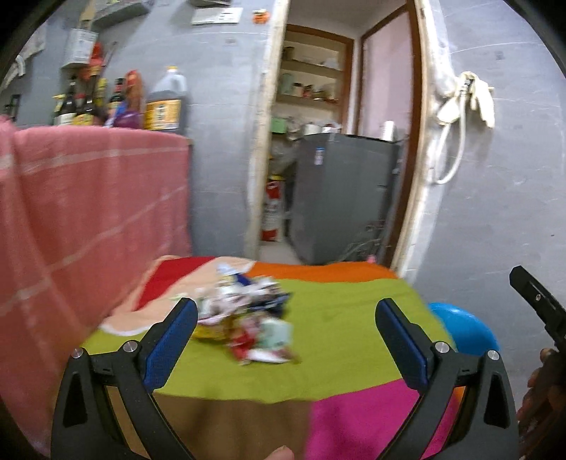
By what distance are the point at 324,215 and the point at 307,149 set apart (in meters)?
0.464

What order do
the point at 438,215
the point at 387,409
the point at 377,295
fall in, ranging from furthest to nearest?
the point at 438,215 → the point at 377,295 → the point at 387,409

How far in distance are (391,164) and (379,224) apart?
367 mm

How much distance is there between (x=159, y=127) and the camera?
1.620ft

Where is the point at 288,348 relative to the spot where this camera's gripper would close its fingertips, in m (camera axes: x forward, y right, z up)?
(0.096, 0.005, -0.091)

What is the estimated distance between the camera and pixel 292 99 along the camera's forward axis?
168.9cm

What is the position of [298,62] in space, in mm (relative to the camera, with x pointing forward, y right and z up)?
(1491, 124, 1608)

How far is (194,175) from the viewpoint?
64.7 centimetres

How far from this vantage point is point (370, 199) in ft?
3.894

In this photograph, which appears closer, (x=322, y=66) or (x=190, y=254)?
(x=190, y=254)

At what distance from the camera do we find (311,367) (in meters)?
0.204

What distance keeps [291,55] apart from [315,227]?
167.9 centimetres

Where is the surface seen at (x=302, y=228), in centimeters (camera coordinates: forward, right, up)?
(141.2, 11.9, 6.7)

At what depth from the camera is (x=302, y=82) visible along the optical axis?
164.9 cm

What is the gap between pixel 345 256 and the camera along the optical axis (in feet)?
4.018

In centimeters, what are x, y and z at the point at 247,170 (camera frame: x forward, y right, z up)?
(68.0, -12.1, 22.5)

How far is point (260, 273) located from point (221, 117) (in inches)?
20.59

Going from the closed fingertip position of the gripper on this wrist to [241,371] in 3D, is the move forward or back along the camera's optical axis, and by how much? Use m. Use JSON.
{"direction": "forward", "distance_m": 0.053}

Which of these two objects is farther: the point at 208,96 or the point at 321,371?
the point at 208,96

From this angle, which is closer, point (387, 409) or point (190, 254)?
point (387, 409)

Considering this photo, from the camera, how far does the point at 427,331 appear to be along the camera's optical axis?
0.236m

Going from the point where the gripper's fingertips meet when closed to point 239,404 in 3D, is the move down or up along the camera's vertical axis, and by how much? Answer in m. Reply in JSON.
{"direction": "down", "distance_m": 0.112}

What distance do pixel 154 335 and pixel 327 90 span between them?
2232 mm

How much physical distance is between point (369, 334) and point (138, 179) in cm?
41.9

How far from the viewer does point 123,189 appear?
250 mm

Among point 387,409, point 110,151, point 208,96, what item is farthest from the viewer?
point 208,96

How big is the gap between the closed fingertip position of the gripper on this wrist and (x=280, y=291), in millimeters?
162
